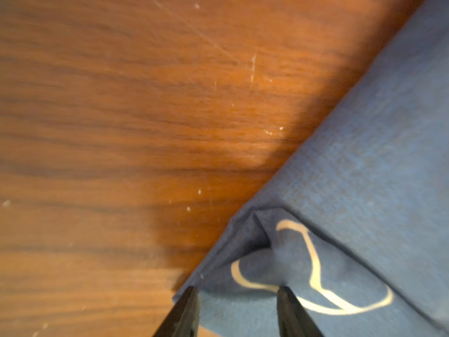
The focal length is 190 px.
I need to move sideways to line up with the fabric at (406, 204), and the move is 8 cm to the right.
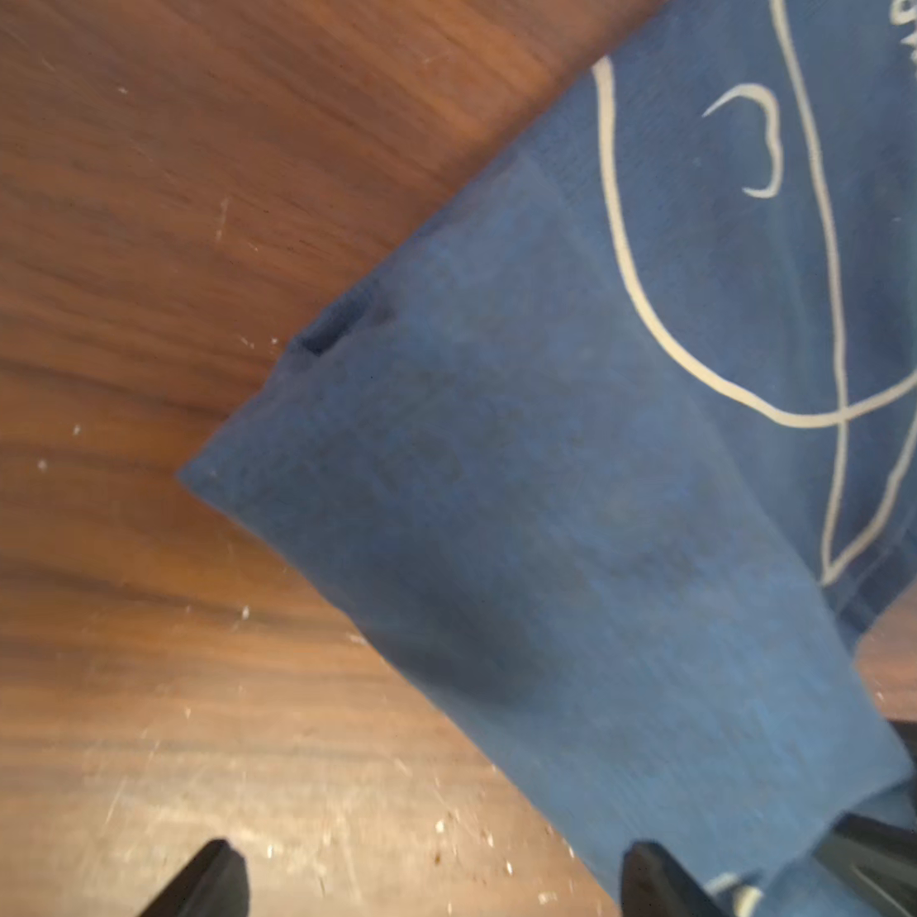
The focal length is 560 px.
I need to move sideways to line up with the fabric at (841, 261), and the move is 16 cm to the right.
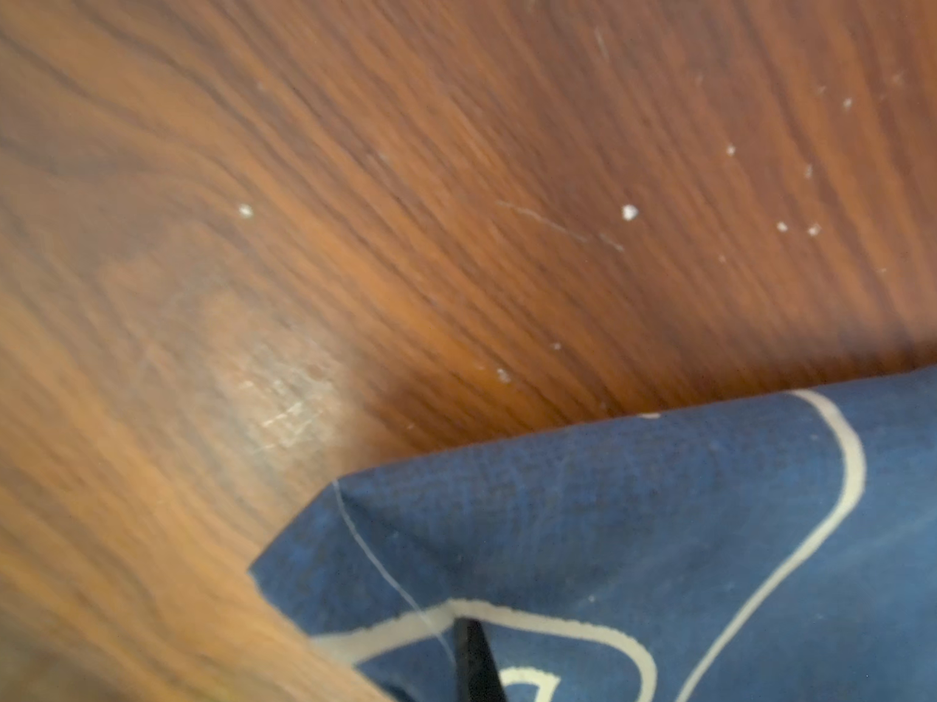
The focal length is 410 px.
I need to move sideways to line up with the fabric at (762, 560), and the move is 8 cm to the right.
